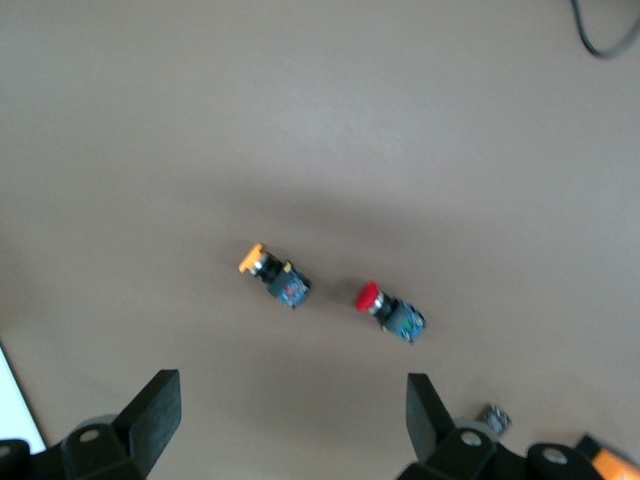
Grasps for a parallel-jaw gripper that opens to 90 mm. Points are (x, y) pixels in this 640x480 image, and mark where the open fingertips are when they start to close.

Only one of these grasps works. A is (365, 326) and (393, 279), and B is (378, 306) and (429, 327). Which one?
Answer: A

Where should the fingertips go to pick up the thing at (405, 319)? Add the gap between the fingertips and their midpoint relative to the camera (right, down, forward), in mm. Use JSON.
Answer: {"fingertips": [[375, 331], [403, 290]], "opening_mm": 61, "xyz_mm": [80, 83, 461]}

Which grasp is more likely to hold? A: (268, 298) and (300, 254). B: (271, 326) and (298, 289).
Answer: A

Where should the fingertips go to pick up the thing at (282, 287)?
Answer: [[263, 290], [293, 253]]

